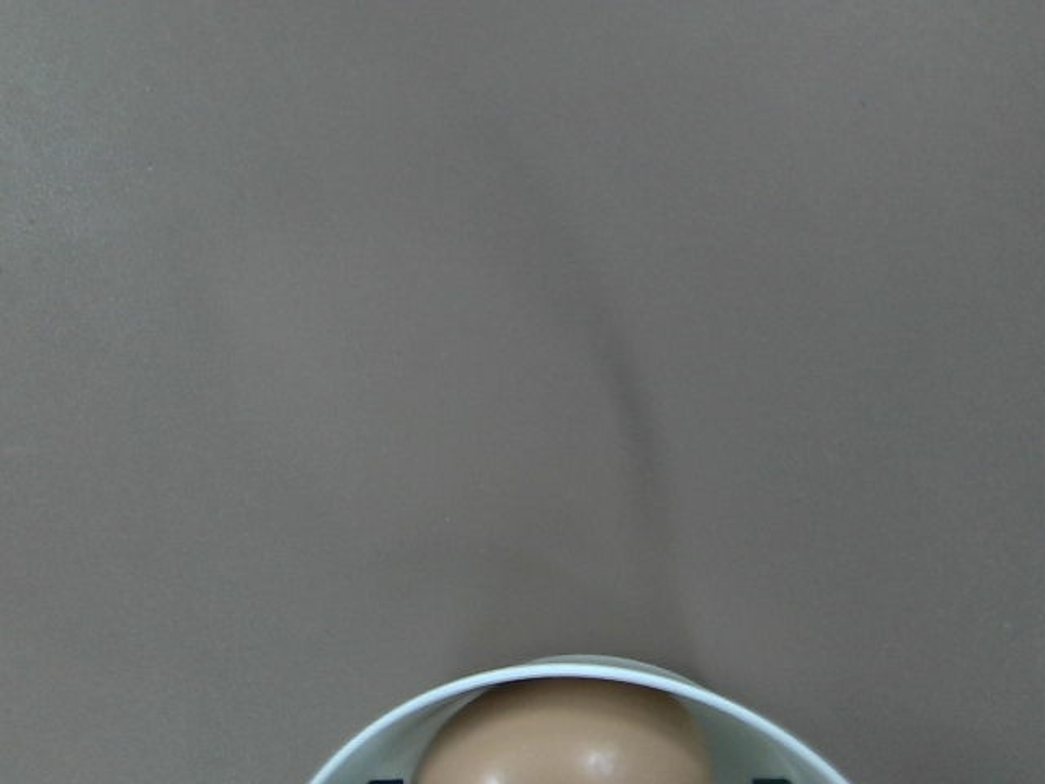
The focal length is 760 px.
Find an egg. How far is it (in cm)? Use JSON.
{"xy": [546, 730], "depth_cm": 13.8}
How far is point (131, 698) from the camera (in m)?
0.185
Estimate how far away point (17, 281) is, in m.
0.191
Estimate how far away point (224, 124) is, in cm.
18.5
